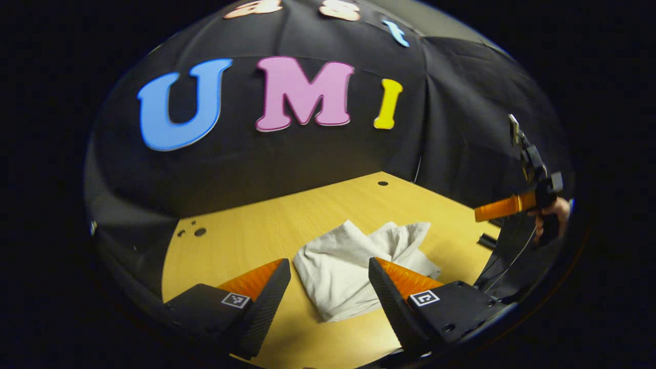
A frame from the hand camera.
The depth of the point at (191, 169) is 399 mm.
The distance separating the point at (297, 162) and the point at (269, 229) is roughly 289 mm.
Between the point at (349, 296) and the point at (194, 146), the one more in the foreground is the point at (349, 296).
The distance between the lens and the point at (351, 134) is 637 mm.
Of the point at (290, 86) and the point at (269, 229), the shallower in depth is the point at (290, 86).
The point at (297, 162) is at a depth of 596 mm.
